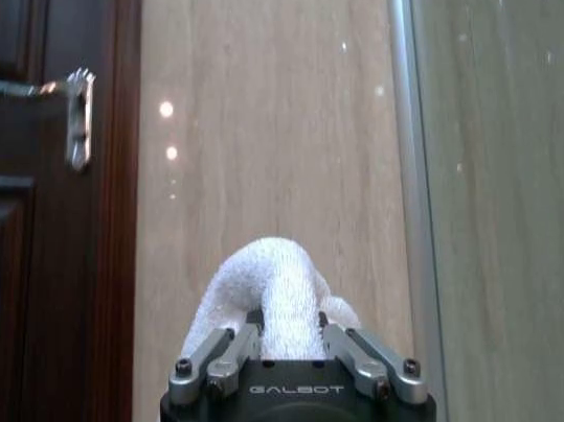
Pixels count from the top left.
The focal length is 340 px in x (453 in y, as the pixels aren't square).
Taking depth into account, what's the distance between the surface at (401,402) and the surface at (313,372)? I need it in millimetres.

33 mm.

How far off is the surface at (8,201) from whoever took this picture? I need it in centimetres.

58.1 cm.

